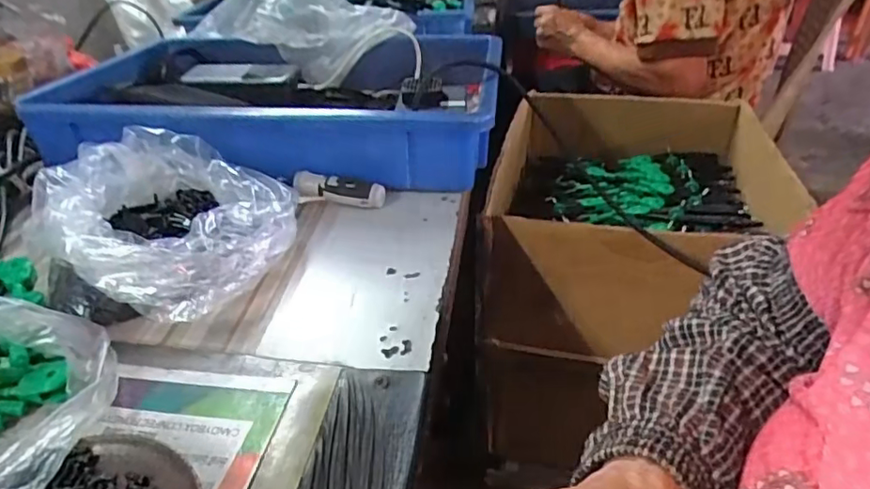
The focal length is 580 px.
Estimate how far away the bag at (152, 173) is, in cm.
42.5
